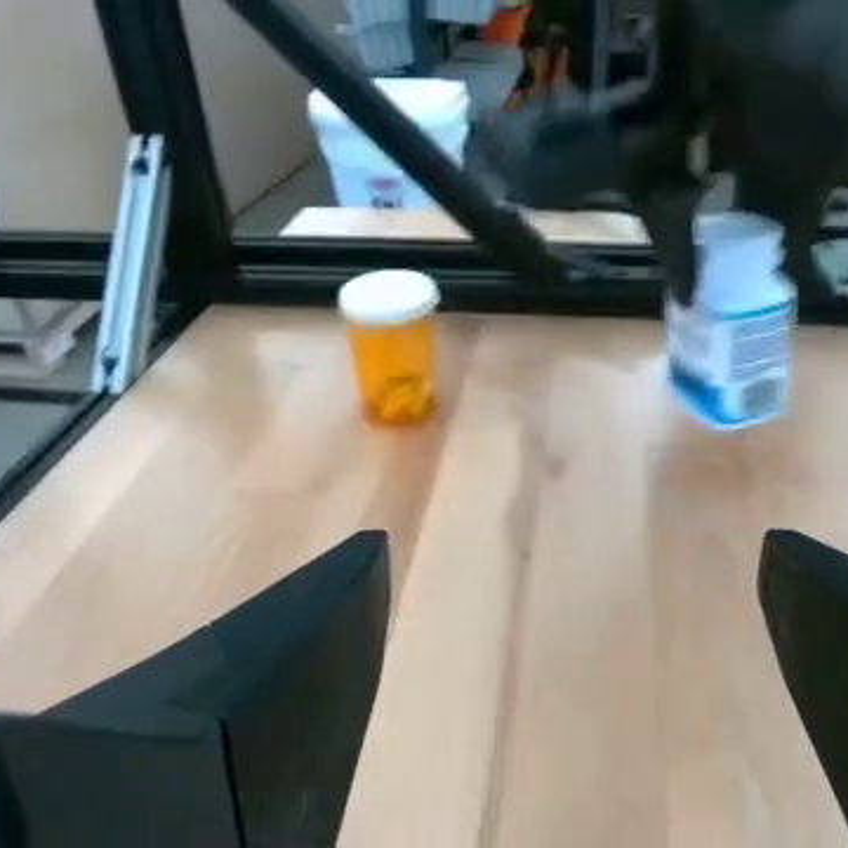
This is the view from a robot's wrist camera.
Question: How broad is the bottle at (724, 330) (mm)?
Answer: It measures about 54 mm.

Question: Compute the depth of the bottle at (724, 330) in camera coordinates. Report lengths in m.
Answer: 0.319 m from the camera.

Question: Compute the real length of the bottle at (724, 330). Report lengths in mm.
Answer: I make the bottle at (724, 330) about 95 mm.

